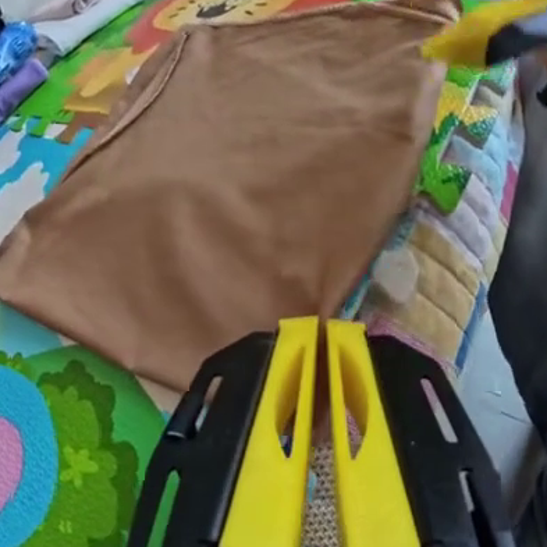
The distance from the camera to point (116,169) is 33.1 centimetres.
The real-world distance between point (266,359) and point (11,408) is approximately 28.4 centimetres.
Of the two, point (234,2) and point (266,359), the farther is point (234,2).
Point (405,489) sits 6.5 centimetres from the camera.
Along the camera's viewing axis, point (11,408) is 27.1 centimetres out.
